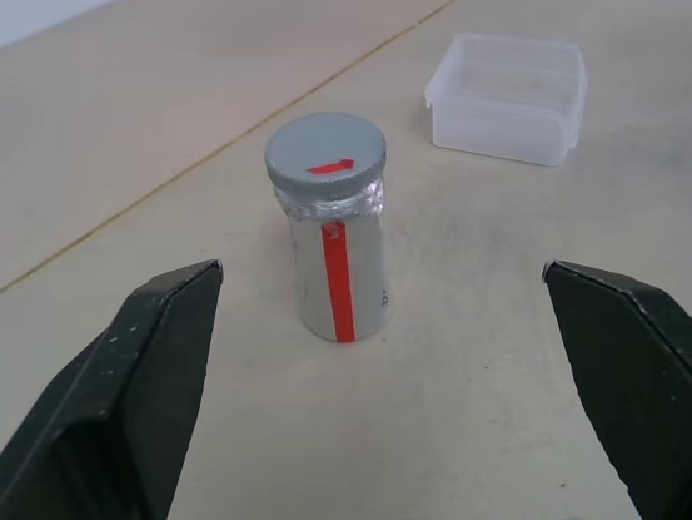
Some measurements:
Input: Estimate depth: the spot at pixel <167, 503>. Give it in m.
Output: 0.072 m
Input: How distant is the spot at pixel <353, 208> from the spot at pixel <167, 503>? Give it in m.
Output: 0.133 m
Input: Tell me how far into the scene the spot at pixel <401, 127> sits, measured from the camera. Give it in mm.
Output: 364 mm
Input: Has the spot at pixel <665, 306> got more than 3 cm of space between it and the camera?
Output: Yes
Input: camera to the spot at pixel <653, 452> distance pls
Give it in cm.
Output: 7.0 cm
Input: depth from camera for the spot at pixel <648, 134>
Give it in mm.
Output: 332 mm
